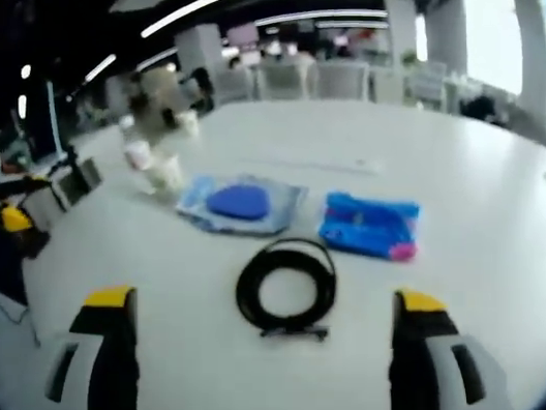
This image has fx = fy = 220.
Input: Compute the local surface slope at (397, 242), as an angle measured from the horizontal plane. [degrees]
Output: 10
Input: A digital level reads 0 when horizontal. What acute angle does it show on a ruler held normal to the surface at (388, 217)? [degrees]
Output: 44
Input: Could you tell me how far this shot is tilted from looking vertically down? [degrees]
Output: 52
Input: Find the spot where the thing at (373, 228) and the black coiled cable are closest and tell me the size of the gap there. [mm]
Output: 13
